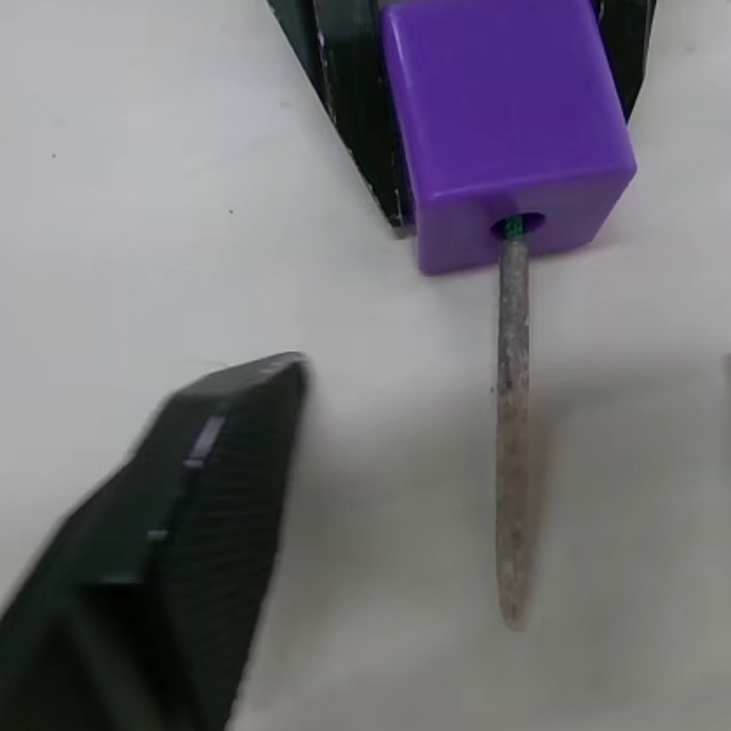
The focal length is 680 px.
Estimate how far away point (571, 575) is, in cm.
9.2
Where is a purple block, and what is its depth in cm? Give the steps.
Pixel: (514, 129)
Edges: (404, 140), (619, 105)
Apparent size = sqrt((619 - 404)**2 + (140 - 105)**2) = 218 px
Actual size ~ 2.8 cm
Depth = focal length * actual size / apparent size = 680 * 2.8 / 218 = 8.7 cm
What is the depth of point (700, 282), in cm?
10.6
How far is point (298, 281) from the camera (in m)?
0.10
